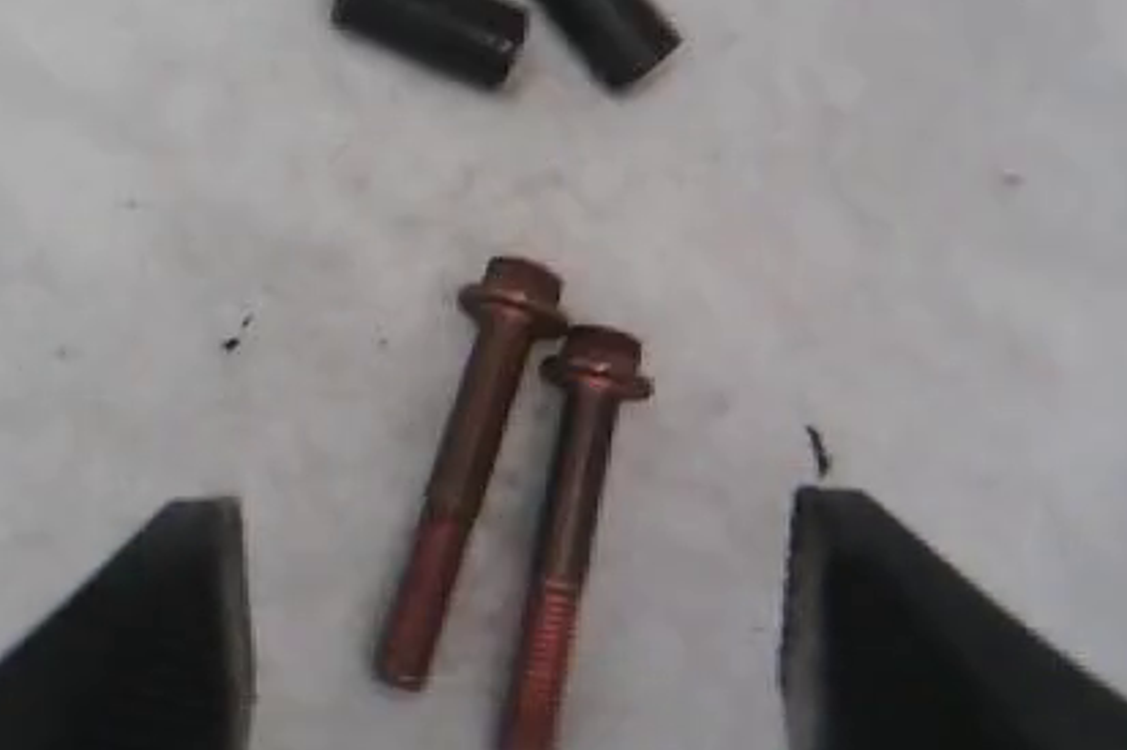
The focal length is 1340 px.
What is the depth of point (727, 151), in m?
0.25
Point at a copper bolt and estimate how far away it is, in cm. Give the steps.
Location: (511, 306)
Edges: (376, 659), (532, 263)
Apparent size = √((532 - 376)² + (659 - 263)²) = 426 px
Physical size ≈ 6.6 cm
Depth = focal length · physical size / apparent size = 1340 · 6.6 / 426 = 20.8 cm
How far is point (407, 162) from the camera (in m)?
0.23
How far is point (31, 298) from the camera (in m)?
0.20
